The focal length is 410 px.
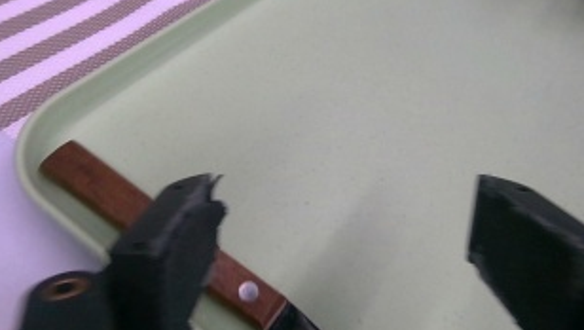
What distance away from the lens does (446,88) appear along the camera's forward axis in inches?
8.31

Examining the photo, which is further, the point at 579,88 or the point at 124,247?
the point at 579,88

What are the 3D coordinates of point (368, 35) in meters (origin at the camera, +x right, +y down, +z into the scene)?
(0.043, -0.072, 0.227)

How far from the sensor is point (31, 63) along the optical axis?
0.19 metres

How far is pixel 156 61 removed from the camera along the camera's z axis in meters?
0.19

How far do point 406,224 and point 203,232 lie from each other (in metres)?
0.10

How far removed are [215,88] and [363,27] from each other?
0.312ft

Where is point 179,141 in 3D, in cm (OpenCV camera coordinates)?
(-4.6, -1.0, 17.0)

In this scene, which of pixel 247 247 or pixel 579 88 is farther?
pixel 579 88

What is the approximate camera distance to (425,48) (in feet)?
0.75

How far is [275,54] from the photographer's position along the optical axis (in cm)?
20.7

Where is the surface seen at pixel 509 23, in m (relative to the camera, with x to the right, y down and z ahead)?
(0.136, -0.089, 0.254)

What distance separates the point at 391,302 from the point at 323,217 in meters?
0.04

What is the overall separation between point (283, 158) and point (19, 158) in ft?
0.31

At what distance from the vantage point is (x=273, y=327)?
12.6 centimetres

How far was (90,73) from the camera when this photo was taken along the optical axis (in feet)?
0.62

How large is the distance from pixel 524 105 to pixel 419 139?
0.231 feet

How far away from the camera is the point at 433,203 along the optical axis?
169mm

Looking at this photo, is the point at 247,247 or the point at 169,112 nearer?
the point at 247,247

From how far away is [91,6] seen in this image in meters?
0.21

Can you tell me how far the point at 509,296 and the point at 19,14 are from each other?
0.24 meters

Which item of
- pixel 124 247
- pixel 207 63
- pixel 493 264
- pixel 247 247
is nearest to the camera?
pixel 124 247

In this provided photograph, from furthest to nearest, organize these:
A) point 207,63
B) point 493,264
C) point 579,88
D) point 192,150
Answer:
point 579,88, point 207,63, point 192,150, point 493,264
